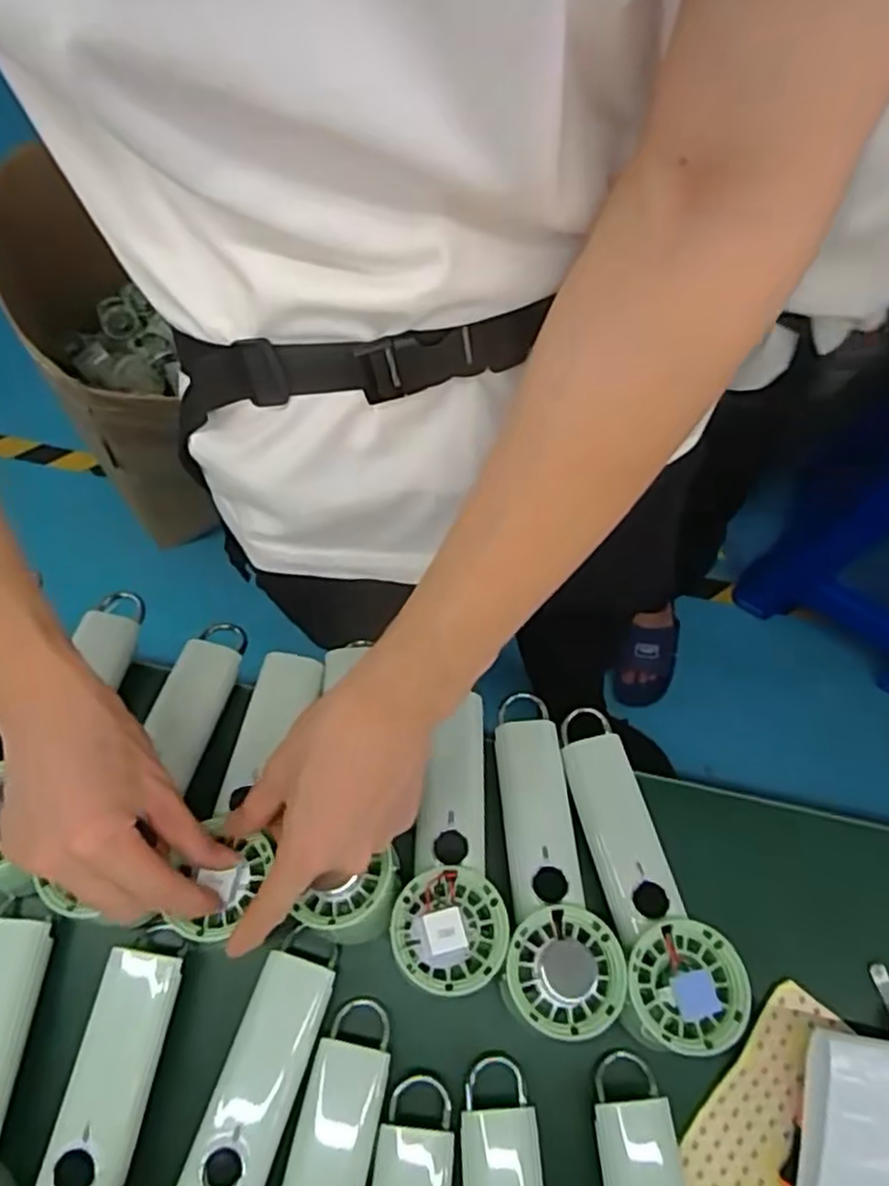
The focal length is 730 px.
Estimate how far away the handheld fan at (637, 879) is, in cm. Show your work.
Endpoints: (600, 712), (681, 1055)
Real size ≈ 21.3 cm
Size in the image = √((681 - 600)² + (1055 - 712)²) = 352 px
Depth = focal length × real size / size in the image = 730 × 21.3 / 352 = 44.2 cm
